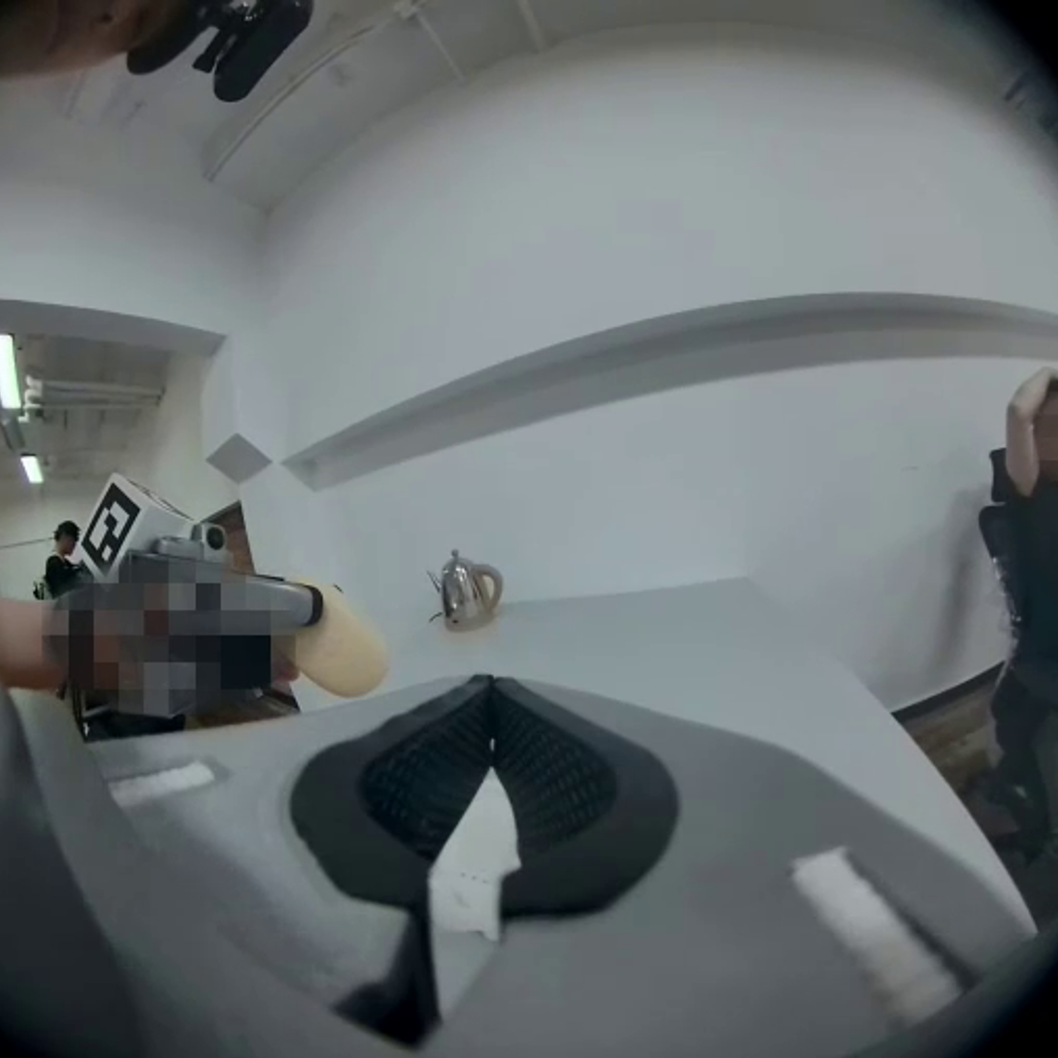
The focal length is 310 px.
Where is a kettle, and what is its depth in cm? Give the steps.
Pixel: (467, 605)
Edge pixels: (442, 596), (500, 578)
Size in the image = √((500 − 442)² + (596 − 578)²) = 61 px
Physical size ≈ 16.9 cm
Distance from the camera = focal length × physical size / size in the image = 310 × 16.9 / 61 = 85.9 cm
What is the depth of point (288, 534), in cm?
112.0
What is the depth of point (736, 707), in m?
0.326
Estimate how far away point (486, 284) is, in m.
0.710
